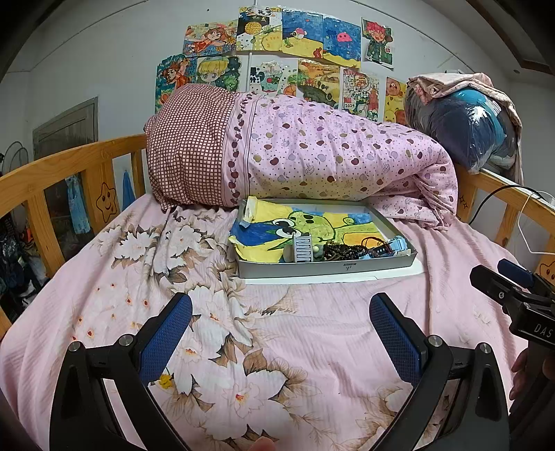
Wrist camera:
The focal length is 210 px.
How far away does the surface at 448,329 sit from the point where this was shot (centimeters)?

21.9 cm

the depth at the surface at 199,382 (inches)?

6.6 in

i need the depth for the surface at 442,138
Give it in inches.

19.9 in

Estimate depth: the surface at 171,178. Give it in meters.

0.470 m

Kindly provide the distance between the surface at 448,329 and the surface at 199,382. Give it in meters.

0.340 m

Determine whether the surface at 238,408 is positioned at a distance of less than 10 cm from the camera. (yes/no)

no

